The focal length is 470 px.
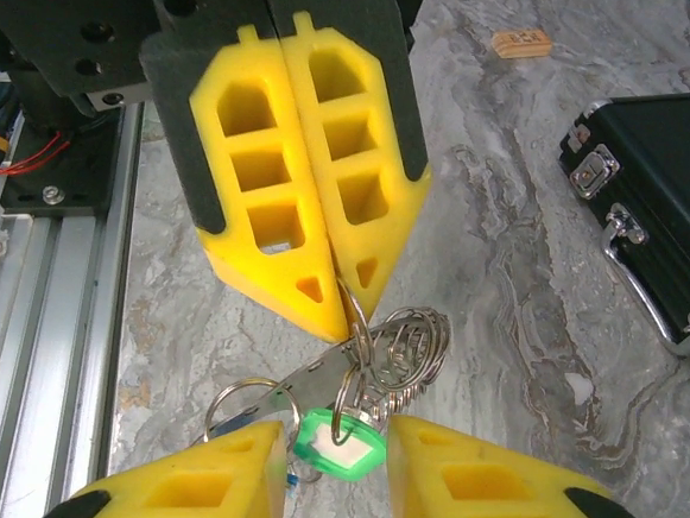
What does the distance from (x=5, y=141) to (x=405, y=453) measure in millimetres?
401

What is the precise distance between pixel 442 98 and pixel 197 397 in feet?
1.163

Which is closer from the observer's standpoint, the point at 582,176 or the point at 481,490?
the point at 481,490

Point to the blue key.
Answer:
[292,484]

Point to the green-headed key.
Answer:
(336, 450)

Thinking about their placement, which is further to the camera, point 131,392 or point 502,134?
point 502,134

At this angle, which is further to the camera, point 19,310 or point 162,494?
point 19,310

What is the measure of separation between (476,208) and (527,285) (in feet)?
0.250

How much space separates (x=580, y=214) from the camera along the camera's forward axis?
396 mm

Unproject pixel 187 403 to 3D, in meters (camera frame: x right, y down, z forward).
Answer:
(-0.092, 0.084, 0.266)

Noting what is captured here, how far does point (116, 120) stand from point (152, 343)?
19.5cm

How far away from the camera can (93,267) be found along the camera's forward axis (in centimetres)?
30.6

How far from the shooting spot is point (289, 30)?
90 mm

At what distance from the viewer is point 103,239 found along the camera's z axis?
0.320m

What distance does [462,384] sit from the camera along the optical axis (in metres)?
0.298

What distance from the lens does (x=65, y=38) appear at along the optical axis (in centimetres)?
9.7

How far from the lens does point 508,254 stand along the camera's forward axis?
1.185 ft

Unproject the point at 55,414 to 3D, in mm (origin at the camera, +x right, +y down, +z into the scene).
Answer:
(-163, 87, 253)

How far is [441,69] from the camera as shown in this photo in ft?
1.587

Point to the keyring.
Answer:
(409, 342)
